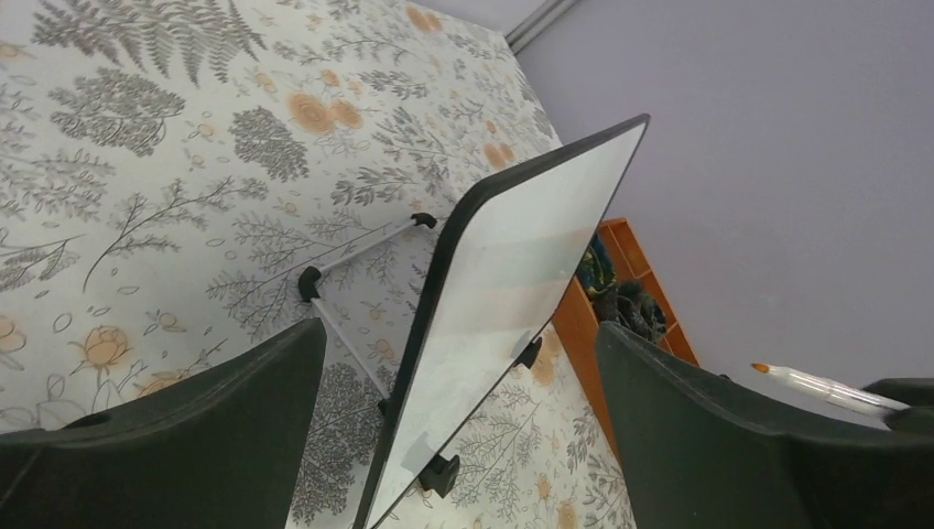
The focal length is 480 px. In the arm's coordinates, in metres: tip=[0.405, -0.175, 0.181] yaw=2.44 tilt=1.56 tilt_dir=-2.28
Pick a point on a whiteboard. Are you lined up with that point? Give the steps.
Whiteboard: pixel (507, 206)
Spot straight below the gripper: (237, 454)
Error right in the picture: about 0.004 m
Error up in the picture: about 0.045 m
Picture right, in the arm's axes = (cos(yaw), sin(yaw)) = (cos(2.44), sin(2.44)) = (-0.764, 0.645)
Picture up, in the arm's axes = (-sin(yaw), cos(yaw)) = (-0.645, -0.764)
Move = error right * picture right + error up * picture up = 0.004 * (-0.764, 0.645) + 0.045 * (-0.645, -0.764) = (-0.032, -0.032) m
Goal = tip + move = (0.405, -0.175) + (-0.032, -0.032) = (0.373, -0.207) m
Distance to move = sqrt((-0.032)^2 + (-0.032)^2) = 0.045 m
Lined up (within 0.02 m)? 0.045 >= 0.02, so no
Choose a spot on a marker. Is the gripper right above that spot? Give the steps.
Marker: pixel (847, 397)
Spot straight below the gripper: (237, 454)
Error right in the picture: about 0.162 m
Error up in the picture: about 0.005 m
Picture right, in the arm's axes = (cos(yaw), sin(yaw)) = (cos(2.44), sin(2.44)) = (-0.764, 0.645)
Picture up, in the arm's axes = (-sin(yaw), cos(yaw)) = (-0.645, -0.764)
Move = error right * picture right + error up * picture up = 0.162 * (-0.764, 0.645) + 0.005 * (-0.645, -0.764) = (-0.127, 0.101) m
Goal = tip + move = (0.405, -0.175) + (-0.127, 0.101) = (0.278, -0.074) m
Distance to move = sqrt((-0.127)^2 + 0.101^2) = 0.162 m
Lined up (within 0.02 m)? 0.162 >= 0.02, so no
